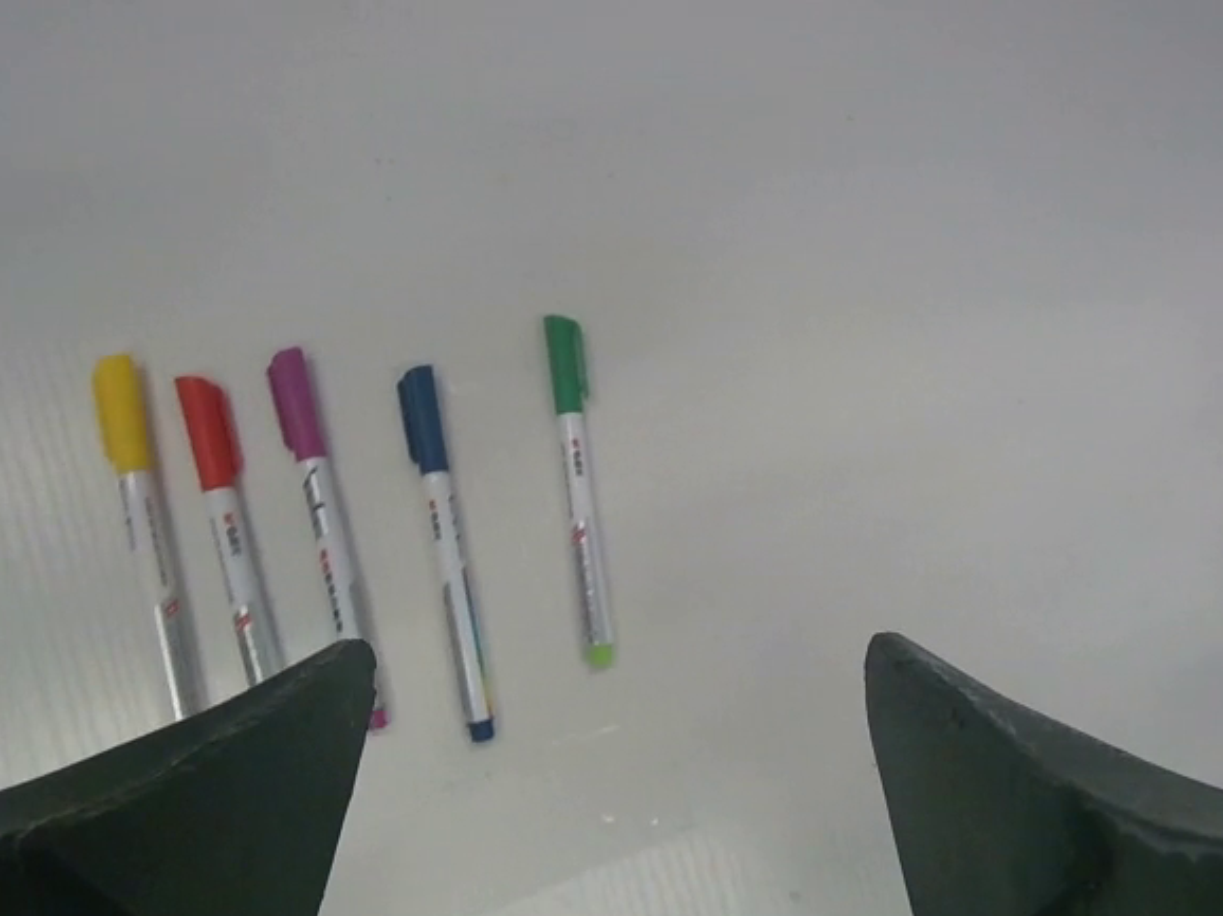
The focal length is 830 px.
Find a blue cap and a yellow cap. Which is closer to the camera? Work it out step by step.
Blue cap: pixel (424, 415), depth ~ 30.9 cm
Yellow cap: pixel (123, 413), depth ~ 27.8 cm
Compare the depths: 27.8 < 30.9
Closer to the camera: yellow cap
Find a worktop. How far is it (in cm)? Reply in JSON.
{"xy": [951, 254], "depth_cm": 41.0}
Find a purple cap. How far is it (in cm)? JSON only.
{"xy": [297, 400], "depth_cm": 29.7}
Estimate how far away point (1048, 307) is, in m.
0.424
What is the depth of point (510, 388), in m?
0.331
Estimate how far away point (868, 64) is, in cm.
41.5
